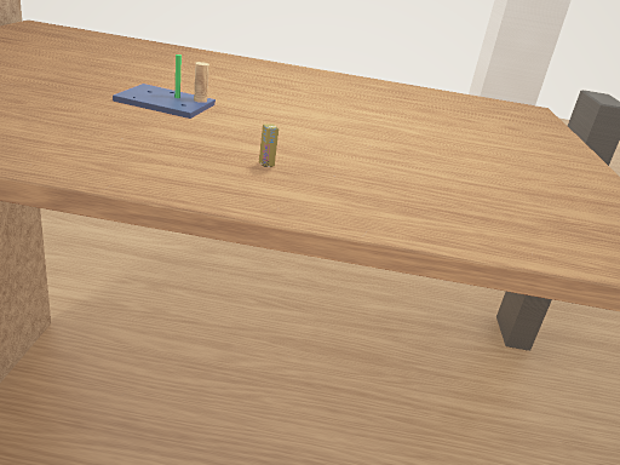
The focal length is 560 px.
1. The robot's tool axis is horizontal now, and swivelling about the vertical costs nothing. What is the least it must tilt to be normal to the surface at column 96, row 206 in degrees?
~0 deg
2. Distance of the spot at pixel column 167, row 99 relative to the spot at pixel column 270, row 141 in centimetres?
~27.1 centimeters
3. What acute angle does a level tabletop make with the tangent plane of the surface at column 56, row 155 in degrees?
~0 deg
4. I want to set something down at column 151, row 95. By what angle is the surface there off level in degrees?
~0 deg
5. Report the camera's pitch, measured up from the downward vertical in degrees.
~62 deg
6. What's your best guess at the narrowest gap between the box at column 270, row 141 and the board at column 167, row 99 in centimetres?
~18.3 centimeters
